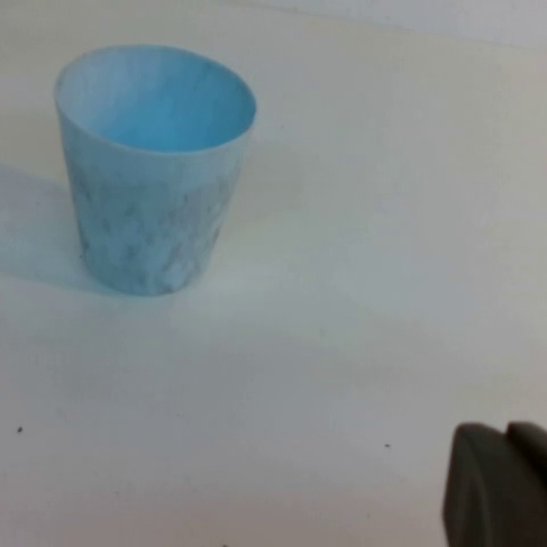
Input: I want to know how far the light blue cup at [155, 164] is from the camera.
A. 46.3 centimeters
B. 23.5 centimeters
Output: B
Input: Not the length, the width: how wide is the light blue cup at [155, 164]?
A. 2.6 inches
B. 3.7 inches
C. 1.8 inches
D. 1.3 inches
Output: A
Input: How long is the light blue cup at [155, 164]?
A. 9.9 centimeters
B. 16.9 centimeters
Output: A
